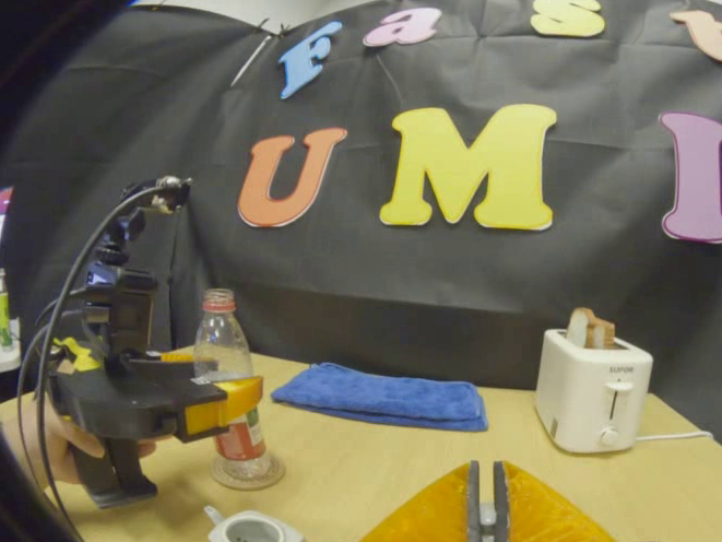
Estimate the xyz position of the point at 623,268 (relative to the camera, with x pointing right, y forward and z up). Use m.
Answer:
(0.427, 0.459, 0.016)

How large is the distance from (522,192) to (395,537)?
62.3cm

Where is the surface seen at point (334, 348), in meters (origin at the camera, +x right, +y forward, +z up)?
(-0.062, 0.738, -0.183)

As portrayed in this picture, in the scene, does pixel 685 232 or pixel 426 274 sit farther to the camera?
pixel 426 274

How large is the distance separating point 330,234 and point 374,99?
39.8 centimetres

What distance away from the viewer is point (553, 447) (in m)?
0.349

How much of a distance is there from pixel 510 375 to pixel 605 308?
0.226m

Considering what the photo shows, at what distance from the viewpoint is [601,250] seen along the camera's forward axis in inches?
18.92

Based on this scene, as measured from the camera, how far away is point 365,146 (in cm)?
76.6

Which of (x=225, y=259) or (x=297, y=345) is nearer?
(x=297, y=345)

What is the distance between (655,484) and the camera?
204 mm

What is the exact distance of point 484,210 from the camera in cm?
60.5

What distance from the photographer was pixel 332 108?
2.791 feet

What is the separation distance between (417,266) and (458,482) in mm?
567

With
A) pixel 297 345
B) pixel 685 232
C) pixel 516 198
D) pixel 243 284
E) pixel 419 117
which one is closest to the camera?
pixel 685 232

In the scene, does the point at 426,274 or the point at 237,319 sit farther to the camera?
the point at 237,319

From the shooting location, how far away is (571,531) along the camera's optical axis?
58 millimetres

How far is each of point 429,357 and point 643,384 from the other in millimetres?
408

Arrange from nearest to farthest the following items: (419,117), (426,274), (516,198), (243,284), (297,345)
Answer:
(516,198), (426,274), (419,117), (297,345), (243,284)

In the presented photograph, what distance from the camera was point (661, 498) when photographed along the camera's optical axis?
0.581ft

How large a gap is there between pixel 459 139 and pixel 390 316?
428 mm

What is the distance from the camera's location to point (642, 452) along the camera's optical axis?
27.5 centimetres

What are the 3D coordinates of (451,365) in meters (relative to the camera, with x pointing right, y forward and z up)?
(0.167, 0.623, -0.204)
